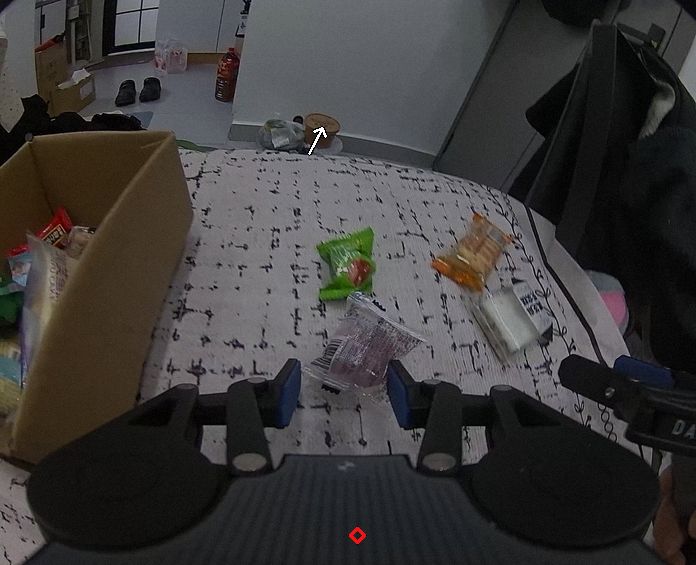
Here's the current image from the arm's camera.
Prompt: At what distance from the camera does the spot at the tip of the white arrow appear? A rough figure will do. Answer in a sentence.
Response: The camera is 104 cm from the spot at the tip of the white arrow.

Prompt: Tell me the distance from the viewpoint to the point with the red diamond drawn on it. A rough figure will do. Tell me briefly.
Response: Approximately 4 cm.

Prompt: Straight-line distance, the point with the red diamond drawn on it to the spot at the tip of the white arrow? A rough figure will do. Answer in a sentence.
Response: I'd say 117 cm.

